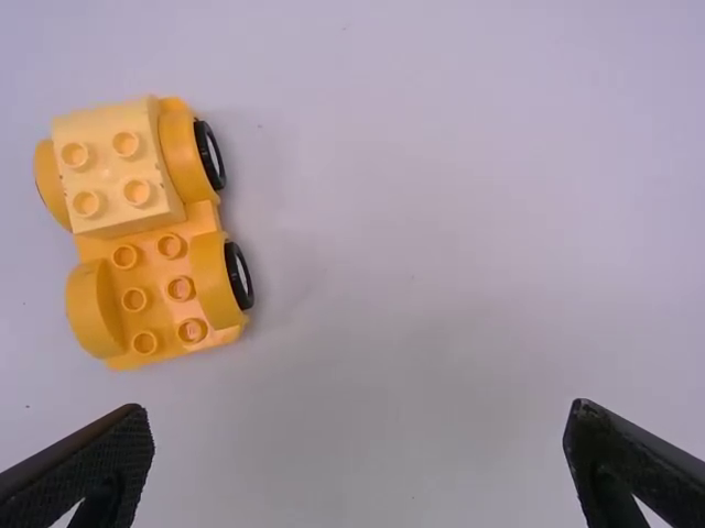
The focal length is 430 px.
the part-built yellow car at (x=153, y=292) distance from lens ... 15.5 cm
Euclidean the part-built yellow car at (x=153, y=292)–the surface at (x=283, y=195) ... 6.4 cm
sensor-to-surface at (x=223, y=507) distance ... 17.5 cm
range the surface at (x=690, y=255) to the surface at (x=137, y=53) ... 25.8 cm
